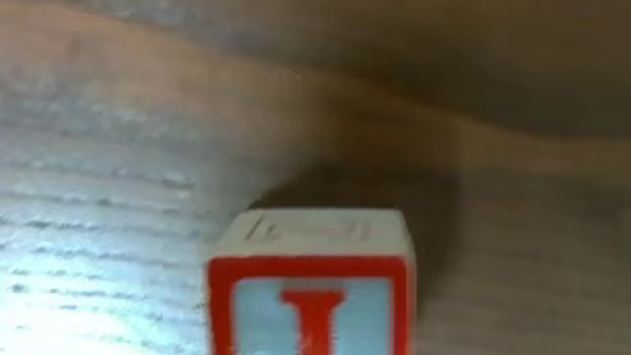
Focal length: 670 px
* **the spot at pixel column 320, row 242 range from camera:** 10.2 cm
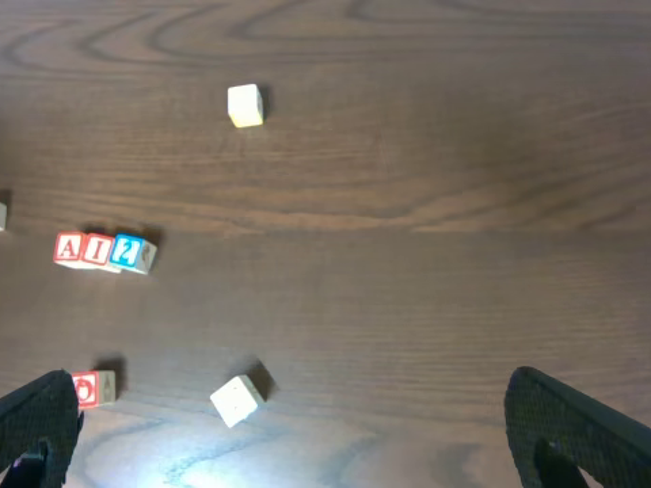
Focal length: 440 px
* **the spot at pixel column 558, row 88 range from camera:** 44.4 cm
